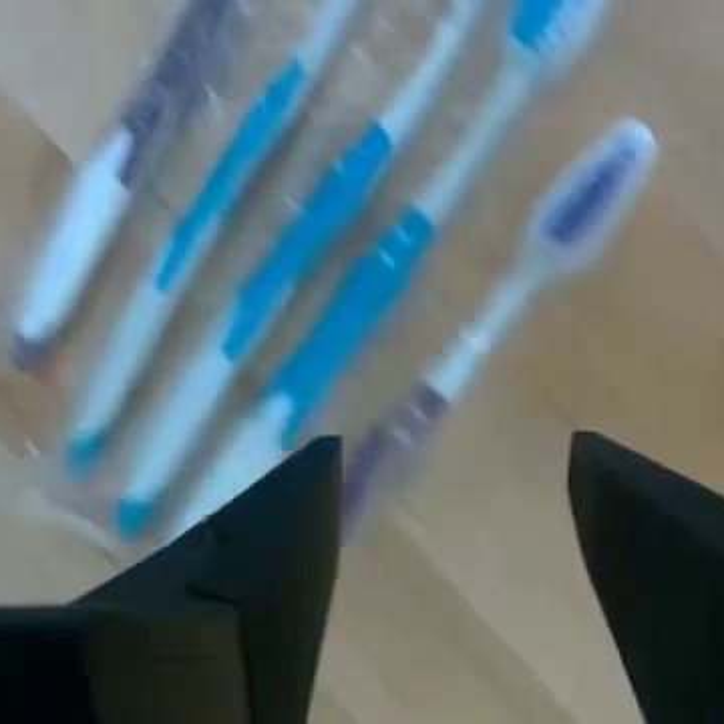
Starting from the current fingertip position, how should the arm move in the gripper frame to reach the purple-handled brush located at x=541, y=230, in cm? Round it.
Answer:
Right: 2 cm, up: 3 cm, forward: 5 cm.
